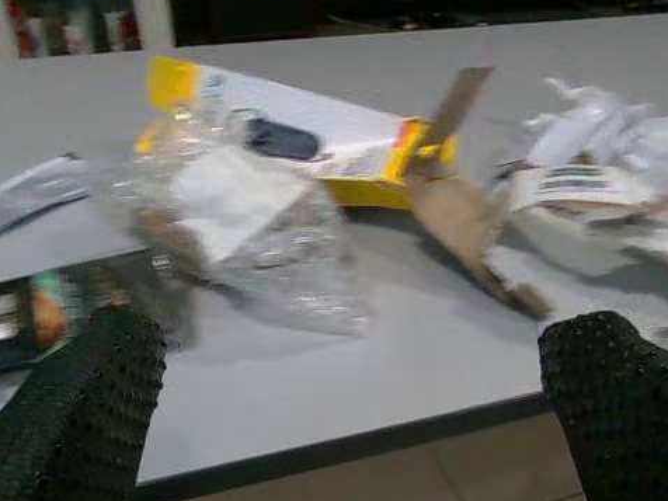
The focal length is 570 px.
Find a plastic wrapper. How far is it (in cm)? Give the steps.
Location: (246, 222)
Edges: (153, 153), (368, 316)
Apparent size = √((368 - 153)² + (316 - 153)²) = 270 px
True size ≈ 13.3 cm
Depth = focal length × true size / apparent size = 570 × 13.3 / 270 = 28.1 cm
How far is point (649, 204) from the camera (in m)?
0.27
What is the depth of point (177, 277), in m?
0.28
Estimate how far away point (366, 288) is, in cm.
30.0
